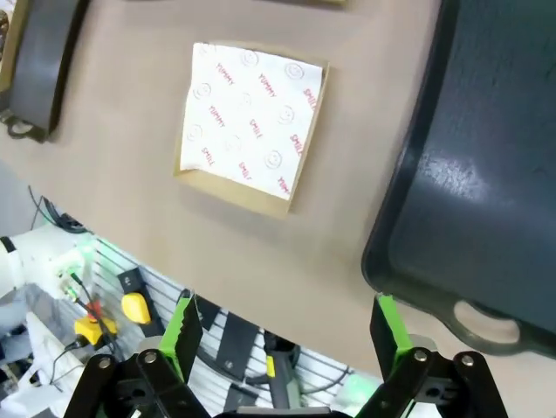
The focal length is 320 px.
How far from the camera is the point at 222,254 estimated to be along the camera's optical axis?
1.127 ft

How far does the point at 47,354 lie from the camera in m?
0.733

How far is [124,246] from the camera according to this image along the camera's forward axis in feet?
1.302

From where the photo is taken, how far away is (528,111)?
207mm

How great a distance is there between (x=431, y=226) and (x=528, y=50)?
0.634ft

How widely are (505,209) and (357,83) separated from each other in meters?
0.175

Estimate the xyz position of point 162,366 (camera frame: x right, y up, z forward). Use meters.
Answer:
(-0.035, -0.047, 0.083)

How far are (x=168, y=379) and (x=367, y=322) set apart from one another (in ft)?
0.857

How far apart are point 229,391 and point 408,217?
508 mm

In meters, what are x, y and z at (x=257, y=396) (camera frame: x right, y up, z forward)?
(-0.042, -0.371, 0.552)

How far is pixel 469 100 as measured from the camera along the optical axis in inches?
8.88

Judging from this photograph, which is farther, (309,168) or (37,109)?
(37,109)

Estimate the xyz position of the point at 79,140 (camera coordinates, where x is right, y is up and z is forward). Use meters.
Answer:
(-0.293, 0.103, 0.398)

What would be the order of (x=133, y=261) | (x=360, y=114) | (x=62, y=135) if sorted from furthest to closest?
(x=133, y=261), (x=62, y=135), (x=360, y=114)

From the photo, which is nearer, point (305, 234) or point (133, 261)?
point (305, 234)

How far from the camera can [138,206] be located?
0.375 meters

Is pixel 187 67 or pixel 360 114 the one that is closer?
pixel 360 114

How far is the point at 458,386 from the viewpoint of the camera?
76mm

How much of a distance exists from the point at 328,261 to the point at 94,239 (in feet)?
1.834

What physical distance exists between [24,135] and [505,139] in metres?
0.680

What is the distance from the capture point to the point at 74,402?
6.4cm

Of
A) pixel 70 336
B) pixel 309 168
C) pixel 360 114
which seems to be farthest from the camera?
pixel 70 336

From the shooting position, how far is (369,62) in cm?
25.7
